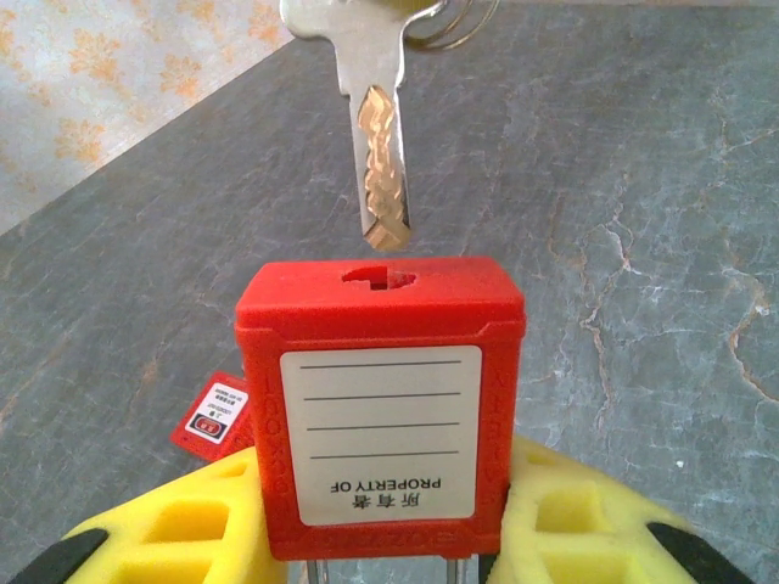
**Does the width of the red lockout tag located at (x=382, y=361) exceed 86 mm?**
no

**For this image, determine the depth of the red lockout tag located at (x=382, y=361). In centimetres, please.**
6.5 cm or so.

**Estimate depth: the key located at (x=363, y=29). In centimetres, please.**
It's about 6.6 cm away.

